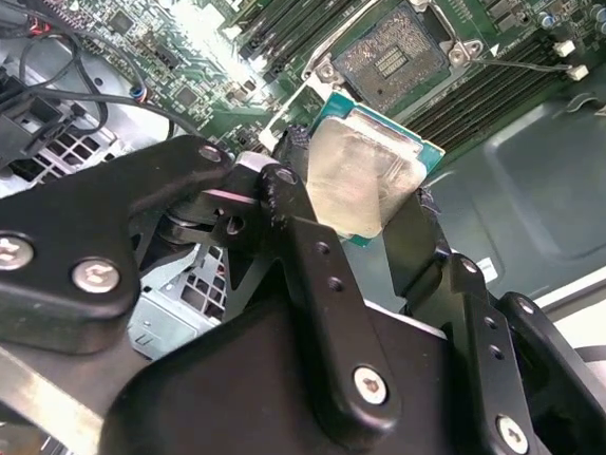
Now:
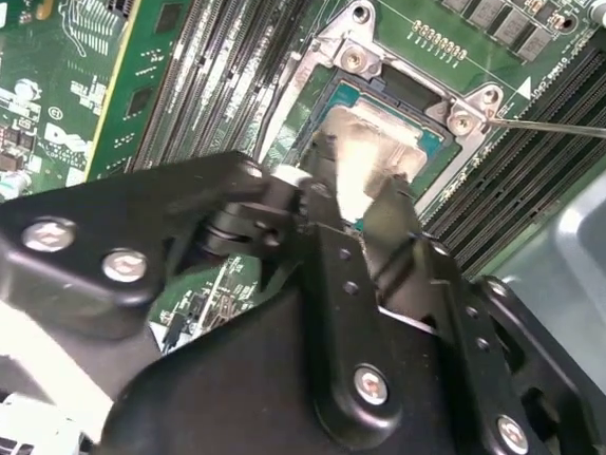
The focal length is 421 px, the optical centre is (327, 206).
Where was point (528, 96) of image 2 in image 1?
[494, 55]
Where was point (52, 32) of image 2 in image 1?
out of view
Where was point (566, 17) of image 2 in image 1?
[526, 15]
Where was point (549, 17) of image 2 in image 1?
[518, 12]
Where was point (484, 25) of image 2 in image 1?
[486, 3]
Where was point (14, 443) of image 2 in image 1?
hidden
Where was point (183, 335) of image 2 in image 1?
hidden
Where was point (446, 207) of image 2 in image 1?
[429, 111]
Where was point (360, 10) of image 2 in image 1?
out of view
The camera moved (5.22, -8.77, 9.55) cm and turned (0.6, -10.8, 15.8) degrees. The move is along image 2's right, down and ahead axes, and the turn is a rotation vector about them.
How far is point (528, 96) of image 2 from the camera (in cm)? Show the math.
In image 1: (494, 55)
Lens distortion: small
Without the rotation = (494, 55) rotated by (-0.6, 10.8, -15.8) degrees = (539, -8)
Disparity in y = -8 - 96 = -104 px
Pixels from centre = -8 - 206 = -214 px
Depth = (focal length * move down - pixels from centre * move ahead) / disparity = (421 * (-8.77) - (-214) * 9.55) / (-104) = (-3692.17 - (-2043.7)) / (-104) = -1648.47 / (-104) = 15.9 cm
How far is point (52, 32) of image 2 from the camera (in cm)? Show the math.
In image 1: out of view, so can't triangulate
Estimated depth ≈ 14.1 cm
